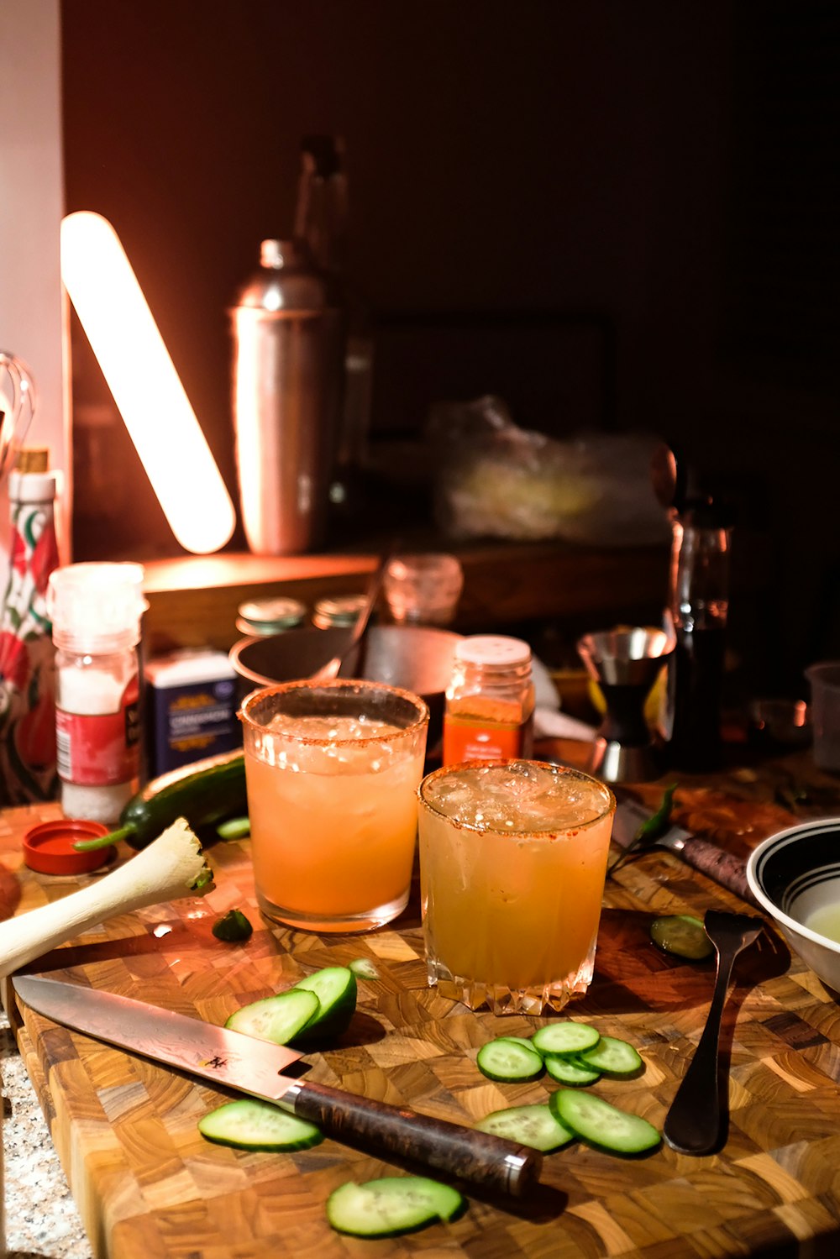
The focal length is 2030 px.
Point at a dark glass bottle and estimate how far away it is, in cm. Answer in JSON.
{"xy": [359, 338], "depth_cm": 149.6}
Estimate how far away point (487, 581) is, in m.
1.449
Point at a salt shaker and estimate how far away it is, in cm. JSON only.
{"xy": [96, 686], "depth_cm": 107.6}
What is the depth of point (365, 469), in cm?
157.8
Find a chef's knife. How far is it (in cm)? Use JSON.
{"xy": [281, 1089], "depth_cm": 83.2}
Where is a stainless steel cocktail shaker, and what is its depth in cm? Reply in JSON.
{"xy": [286, 396], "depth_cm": 135.6}
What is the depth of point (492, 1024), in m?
0.905
